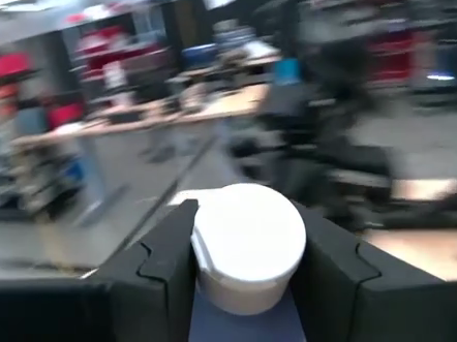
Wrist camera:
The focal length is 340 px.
(1) check: width of the white cap at (245, 244) < 5 cm?
Solution: Yep
(2) From where this photo was taken, how far away is the white cap at (245, 244)?
Solution: About 7.9 cm
